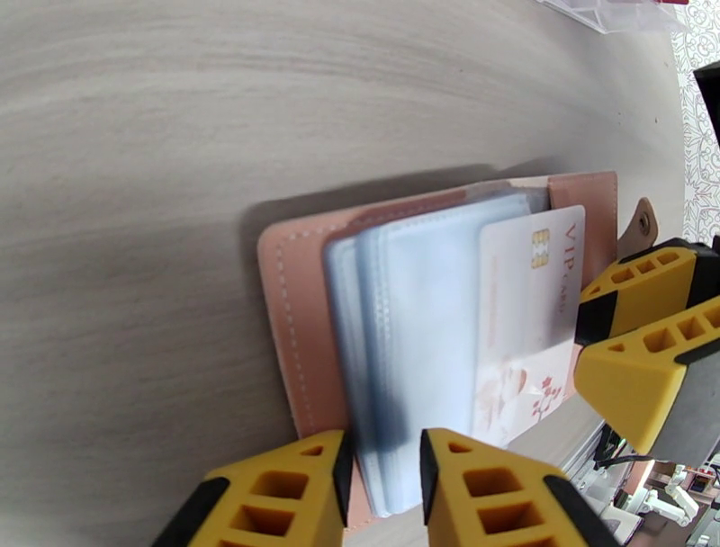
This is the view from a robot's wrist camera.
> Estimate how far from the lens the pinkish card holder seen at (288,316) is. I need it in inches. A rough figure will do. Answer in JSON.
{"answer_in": 3}
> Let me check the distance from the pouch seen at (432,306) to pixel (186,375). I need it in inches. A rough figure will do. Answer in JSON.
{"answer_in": 2}
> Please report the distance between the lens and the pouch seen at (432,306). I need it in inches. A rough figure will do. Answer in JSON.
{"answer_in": 3}
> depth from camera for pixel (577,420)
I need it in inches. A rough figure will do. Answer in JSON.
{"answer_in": 9}
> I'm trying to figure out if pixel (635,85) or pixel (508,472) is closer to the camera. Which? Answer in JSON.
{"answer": "pixel (508,472)"}
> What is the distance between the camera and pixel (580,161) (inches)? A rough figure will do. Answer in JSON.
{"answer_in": 6}
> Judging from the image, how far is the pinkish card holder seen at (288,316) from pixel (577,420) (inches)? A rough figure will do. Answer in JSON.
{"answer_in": 10}
